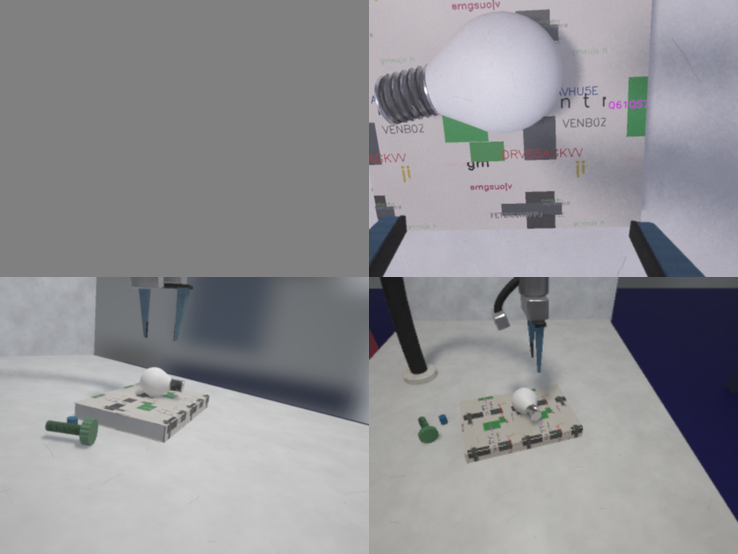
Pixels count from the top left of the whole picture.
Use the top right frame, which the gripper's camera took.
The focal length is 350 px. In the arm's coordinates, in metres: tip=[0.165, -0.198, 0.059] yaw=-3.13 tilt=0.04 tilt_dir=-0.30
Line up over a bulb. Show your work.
Bulb: at (480, 77)
Spot straight below the gripper: (528, 117)
Gap right in the picture ≈ -0.019 m
Gap up in the picture ≈ 0.033 m
Picture right, in the arm's axes = (cos(yaw), sin(yaw)) = (cos(-3.13), sin(-3.13)) = (-1.000, -0.012)
Picture up, in the arm's axes = (-sin(yaw), cos(yaw)) = (0.012, -1.000)
Move = gap right × picture right + gap up × picture up = -0.019 × (-1.000, -0.012) + 0.033 × (0.012, -1.000) = (0.019, -0.033) m
Target = tip + move = (0.165, -0.198) + (0.019, -0.033) = (0.184, -0.231) m
Distance to move = √(0.019² + (-0.033)²) = 0.038 m
Already lined up (within 0.02 m)? 0.038 ≥ 0.02, so no
